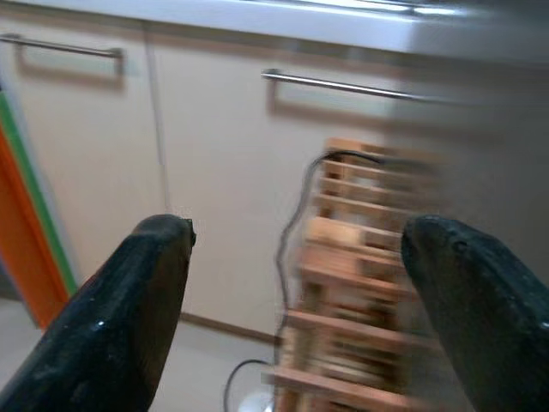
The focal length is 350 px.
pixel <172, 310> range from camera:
3.2 in
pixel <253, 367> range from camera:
33.5 in
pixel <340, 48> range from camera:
17.2 in
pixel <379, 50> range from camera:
16.8 in
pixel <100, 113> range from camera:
23.6 in
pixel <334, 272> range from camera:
10.7 in
